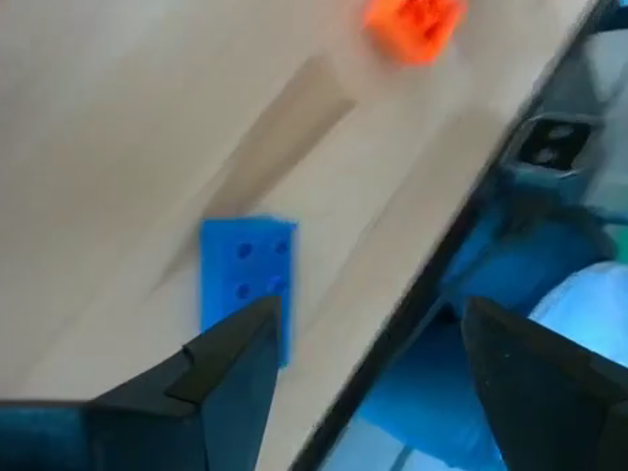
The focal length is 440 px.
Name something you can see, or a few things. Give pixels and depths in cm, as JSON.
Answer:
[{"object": "blue block", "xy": [246, 276], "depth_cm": 16.4}]

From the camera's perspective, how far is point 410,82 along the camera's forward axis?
8.35 inches

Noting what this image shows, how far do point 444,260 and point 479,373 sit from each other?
17.1 centimetres

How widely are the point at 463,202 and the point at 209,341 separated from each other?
0.211 metres

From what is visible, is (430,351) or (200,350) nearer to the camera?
(200,350)

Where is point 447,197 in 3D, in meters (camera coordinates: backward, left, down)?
(-0.246, -0.076, -0.022)

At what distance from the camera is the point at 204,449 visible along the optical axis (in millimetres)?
61

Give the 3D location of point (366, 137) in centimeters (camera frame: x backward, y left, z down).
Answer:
(-20.5, -2.5, -4.6)

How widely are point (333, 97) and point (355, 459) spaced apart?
0.203 meters

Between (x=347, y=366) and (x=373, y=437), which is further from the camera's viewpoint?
(x=373, y=437)

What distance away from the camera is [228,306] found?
16.5 cm

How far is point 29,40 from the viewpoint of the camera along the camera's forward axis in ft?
0.426

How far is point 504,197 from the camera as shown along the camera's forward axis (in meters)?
0.258

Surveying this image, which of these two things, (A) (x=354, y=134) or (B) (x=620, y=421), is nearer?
(B) (x=620, y=421)

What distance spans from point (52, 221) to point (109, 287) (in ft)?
0.094

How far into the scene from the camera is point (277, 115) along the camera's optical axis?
178mm

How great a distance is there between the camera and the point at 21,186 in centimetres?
13.7

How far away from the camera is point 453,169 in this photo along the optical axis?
24.5 centimetres
